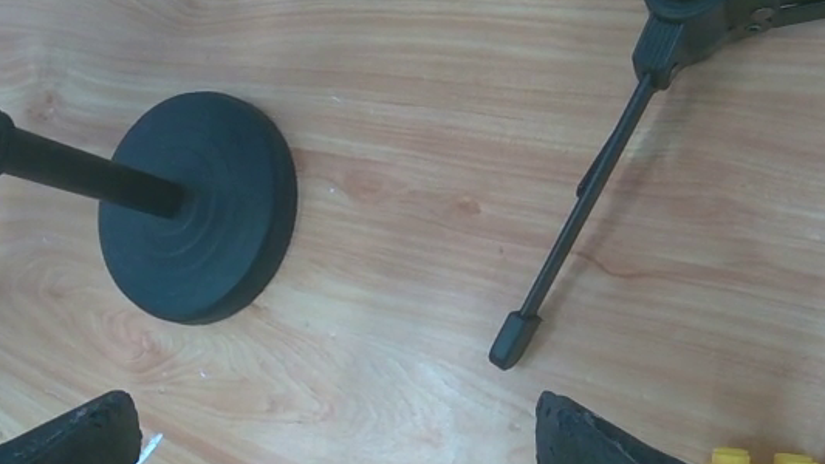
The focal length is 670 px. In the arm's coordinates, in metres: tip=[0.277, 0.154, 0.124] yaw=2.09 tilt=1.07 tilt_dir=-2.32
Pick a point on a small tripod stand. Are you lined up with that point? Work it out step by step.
Small tripod stand: at (715, 0)
Spot straight below the gripper: (488, 406)
Gap right in the picture: about 0.082 m
Gap up in the picture: about 0.110 m
Picture right, in the arm's axes = (cos(yaw), sin(yaw)) = (cos(2.09), sin(2.09)) = (-0.496, 0.868)
Picture up, in the arm's axes = (-sin(yaw), cos(yaw)) = (-0.868, -0.496)
Move = gap right * picture right + gap up * picture up = 0.082 * (-0.496, 0.868) + 0.110 * (-0.868, -0.496) = (-0.136, 0.017) m
New position = tip + move = (0.277, 0.154) + (-0.136, 0.017) = (0.141, 0.171) m
Length of the move = sqrt((-0.136)^2 + 0.017^2) = 0.137 m
Lined up (within 0.02 m)? 0.137 >= 0.02, so no
